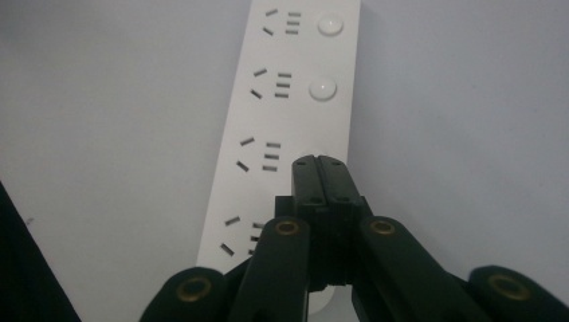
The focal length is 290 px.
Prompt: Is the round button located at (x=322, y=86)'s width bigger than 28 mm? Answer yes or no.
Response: no

